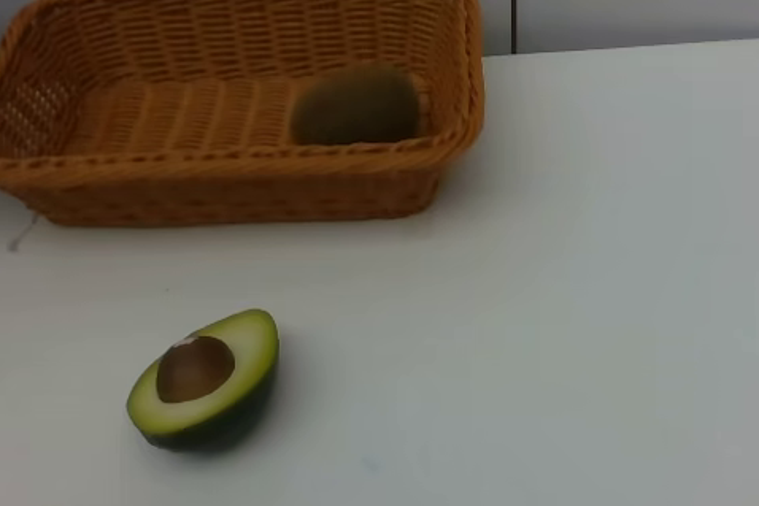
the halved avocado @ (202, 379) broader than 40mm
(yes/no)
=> Yes.
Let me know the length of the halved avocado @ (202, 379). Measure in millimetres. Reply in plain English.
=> Lengthwise, the halved avocado @ (202, 379) comes in at around 77mm.
